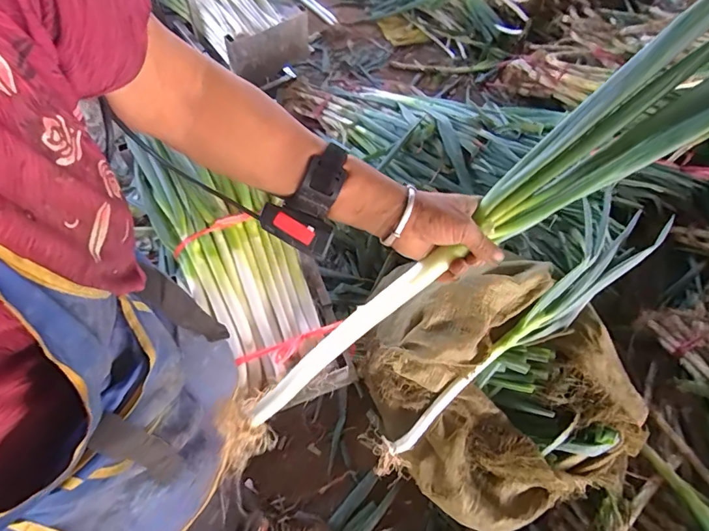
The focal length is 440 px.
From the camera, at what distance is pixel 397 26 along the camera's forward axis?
5.925 ft

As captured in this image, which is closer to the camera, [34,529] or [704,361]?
[34,529]

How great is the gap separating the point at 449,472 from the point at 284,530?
1.307 ft

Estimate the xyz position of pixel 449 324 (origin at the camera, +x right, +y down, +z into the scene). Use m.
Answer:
(0.188, 0.117, 0.874)

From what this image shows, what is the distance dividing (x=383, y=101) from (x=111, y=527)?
4.242 feet

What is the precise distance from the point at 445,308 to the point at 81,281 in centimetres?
71.6

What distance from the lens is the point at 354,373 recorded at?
1085 mm

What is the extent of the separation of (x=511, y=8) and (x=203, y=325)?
6.007 feet

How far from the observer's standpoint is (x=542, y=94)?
61.52 inches

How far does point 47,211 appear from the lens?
0.760 feet

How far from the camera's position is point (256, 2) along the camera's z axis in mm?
1451

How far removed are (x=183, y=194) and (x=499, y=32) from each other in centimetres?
147.0

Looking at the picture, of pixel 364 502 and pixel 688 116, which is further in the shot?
pixel 364 502

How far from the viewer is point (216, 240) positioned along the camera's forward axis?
3.113 ft

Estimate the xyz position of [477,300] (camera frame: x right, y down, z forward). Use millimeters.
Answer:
(250, 71, 890)

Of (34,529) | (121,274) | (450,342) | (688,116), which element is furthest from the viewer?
(450,342)

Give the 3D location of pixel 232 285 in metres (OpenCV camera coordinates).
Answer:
(-0.257, 0.043, 0.931)

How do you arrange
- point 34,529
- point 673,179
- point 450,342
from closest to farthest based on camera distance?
point 34,529 < point 450,342 < point 673,179

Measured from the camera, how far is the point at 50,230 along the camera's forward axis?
0.232 metres

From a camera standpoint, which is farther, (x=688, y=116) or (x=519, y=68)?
(x=519, y=68)

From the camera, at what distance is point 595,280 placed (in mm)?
1031

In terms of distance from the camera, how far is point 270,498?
1046 millimetres

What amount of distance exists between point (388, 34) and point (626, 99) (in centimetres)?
157.9
